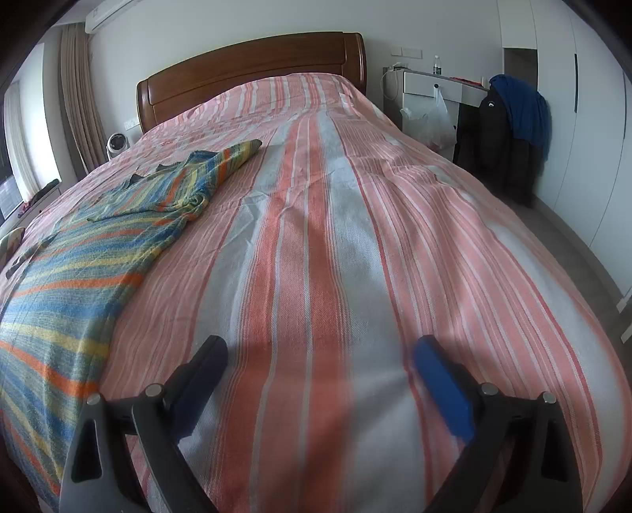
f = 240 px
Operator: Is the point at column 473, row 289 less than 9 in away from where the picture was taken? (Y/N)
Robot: Y.
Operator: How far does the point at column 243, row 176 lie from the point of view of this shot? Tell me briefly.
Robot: Approximately 9.8 in.
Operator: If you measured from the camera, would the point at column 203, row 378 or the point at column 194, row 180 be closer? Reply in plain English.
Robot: The point at column 203, row 378, by the look of it.
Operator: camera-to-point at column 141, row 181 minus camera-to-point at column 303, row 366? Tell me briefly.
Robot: Depth difference is 8.6 in.
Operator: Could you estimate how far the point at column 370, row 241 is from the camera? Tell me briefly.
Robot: 5.6 in or so.
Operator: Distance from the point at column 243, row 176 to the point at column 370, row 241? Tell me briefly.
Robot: About 7.1 in.
